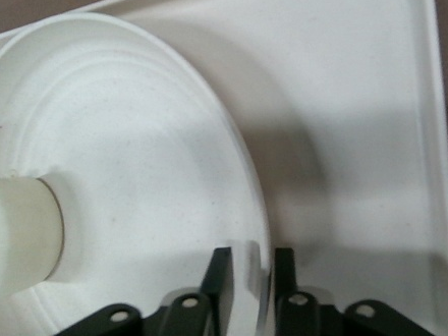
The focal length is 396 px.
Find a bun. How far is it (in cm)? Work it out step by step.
Location: (1, 237)
Endpoints: (7, 178), (7, 297)
Size in the image = 297 − 178 = 119 px
Real size ≈ 5.9 cm
Distance from the camera = focal length × real size / size in the image = 396 × 5.9 / 119 = 19.6 cm
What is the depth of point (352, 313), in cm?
10.9
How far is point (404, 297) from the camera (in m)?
0.14
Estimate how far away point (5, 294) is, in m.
0.19
